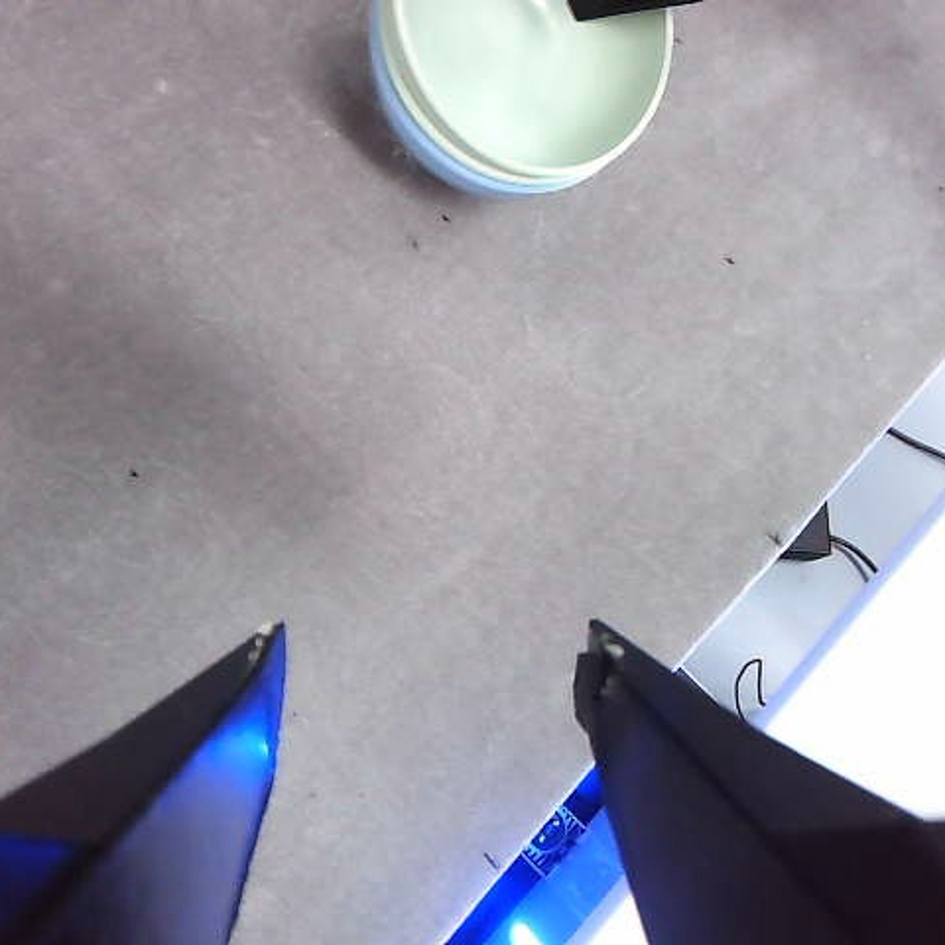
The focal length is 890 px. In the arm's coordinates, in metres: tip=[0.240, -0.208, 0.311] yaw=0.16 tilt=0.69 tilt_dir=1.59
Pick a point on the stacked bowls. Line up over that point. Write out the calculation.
Stacked bowls: at (522, 89)
Spot straight below the gripper: (362, 734)
Error right in the image: about 0.073 m
Error up in the image: about 0.309 m
Image right, in the arm's axes = (cos(yaw), sin(yaw)) = (cos(0.16), sin(0.16)) = (0.987, 0.159)
Image up, in the arm's axes = (-sin(yaw), cos(yaw)) = (-0.159, 0.987)
Move = error right * image right + error up * image up = 0.073 * (0.987, 0.159) + 0.309 * (-0.159, 0.987) = (0.023, 0.317) m
Goal = tip + move = (0.240, -0.208) + (0.023, 0.317) = (0.263, 0.109) m
Distance to move = sqrt(0.023^2 + 0.317^2) = 0.318 m
Lined up before the move (within 0.02 m)? 0.318 >= 0.02, so no
